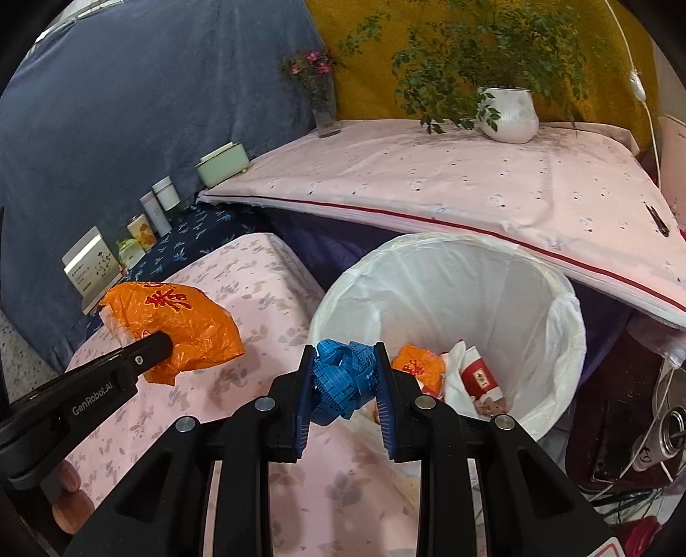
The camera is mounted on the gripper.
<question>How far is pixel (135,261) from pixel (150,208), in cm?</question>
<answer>21.7cm</answer>
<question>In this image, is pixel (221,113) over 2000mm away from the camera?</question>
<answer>no</answer>
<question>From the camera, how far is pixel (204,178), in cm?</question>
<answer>79.8cm</answer>
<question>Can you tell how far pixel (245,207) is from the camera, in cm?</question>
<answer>77.7cm</answer>
